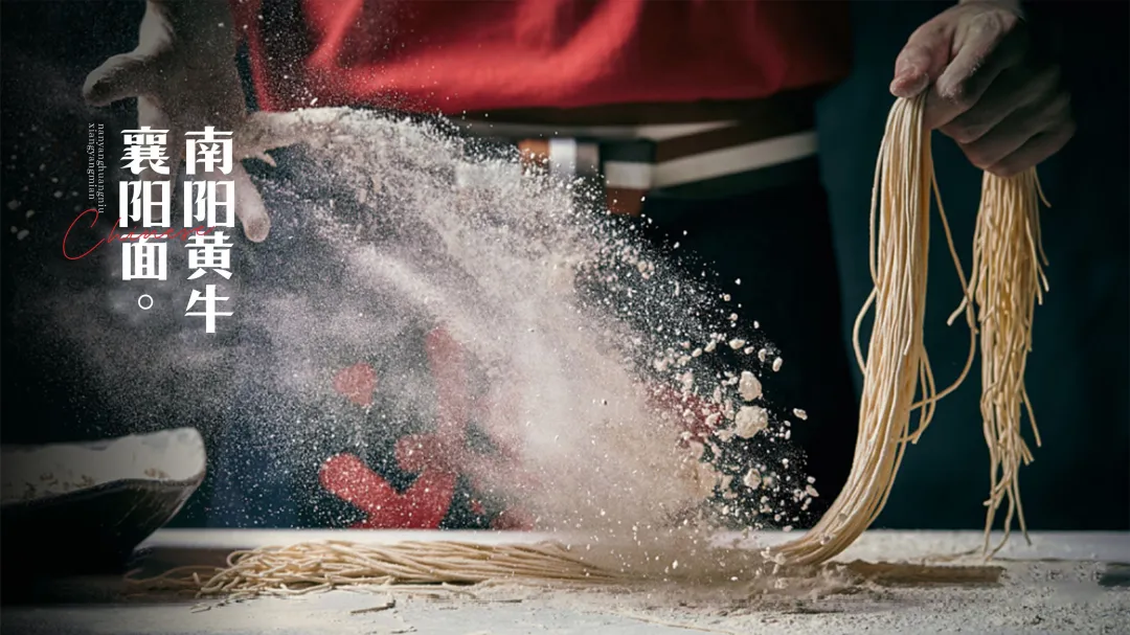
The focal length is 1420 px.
Q1. Please tell me the depth of the bundle of hanging noodle as seen from the camera. In inches, please.
A1. 37.0 inches

Q2. Give me the range from the camera to point (373,149). In inches, please.
A2. 39.1 inches

Q3. Which of the two, point (957,437) or point (652,500), is further from the camera?
A3. Point (957,437)

